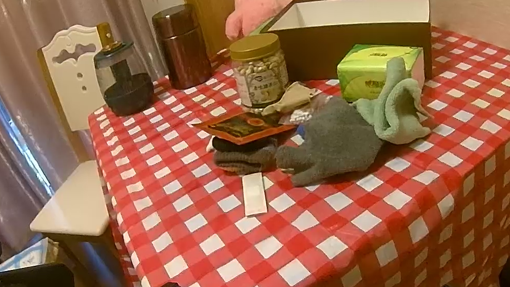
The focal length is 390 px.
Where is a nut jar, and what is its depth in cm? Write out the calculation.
Location: (258, 61)
Edge pixels: (235, 78), (285, 65)
Size in pixels = sqrt((285 - 235)^2 + (78 - 65)^2) = 52 px
Actual size: about 9.5 cm
Depth = focal length * actual size / size in pixels = 390 * 9.5 / 52 = 71.2 cm
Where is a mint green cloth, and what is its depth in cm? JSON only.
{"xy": [392, 112], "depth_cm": 51.8}
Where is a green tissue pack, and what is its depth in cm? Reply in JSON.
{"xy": [361, 73], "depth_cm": 62.9}
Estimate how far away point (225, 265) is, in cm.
45.5
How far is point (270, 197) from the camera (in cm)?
53.6
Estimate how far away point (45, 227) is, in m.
1.148
